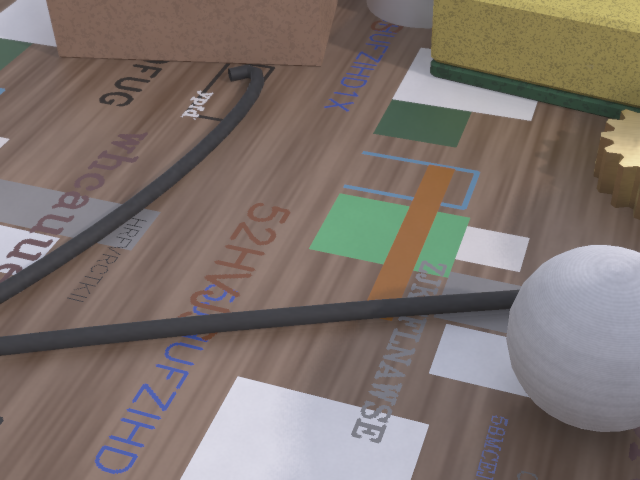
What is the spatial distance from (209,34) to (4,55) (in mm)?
86

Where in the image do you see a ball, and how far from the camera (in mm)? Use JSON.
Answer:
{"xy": [581, 337], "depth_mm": 199}

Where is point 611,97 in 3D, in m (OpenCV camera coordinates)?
(0.100, -0.049, 0.322)

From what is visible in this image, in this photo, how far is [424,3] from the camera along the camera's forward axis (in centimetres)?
37.7

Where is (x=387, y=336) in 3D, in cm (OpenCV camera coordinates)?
(1.8, 2.6, 25.0)

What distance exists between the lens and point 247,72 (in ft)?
1.159

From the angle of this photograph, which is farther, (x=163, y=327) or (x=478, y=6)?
(x=478, y=6)

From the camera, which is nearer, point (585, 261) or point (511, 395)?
point (585, 261)

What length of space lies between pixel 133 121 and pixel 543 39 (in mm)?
146

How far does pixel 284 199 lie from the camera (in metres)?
0.298

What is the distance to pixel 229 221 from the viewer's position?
29.0cm

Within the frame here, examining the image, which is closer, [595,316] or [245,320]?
[595,316]

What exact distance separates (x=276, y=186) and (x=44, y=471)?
12.1cm

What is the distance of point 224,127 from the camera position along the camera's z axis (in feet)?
1.058

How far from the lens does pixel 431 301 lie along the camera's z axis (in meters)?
0.253

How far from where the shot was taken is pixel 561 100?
332 mm

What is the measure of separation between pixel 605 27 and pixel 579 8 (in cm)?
1.2

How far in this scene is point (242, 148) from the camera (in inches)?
12.62
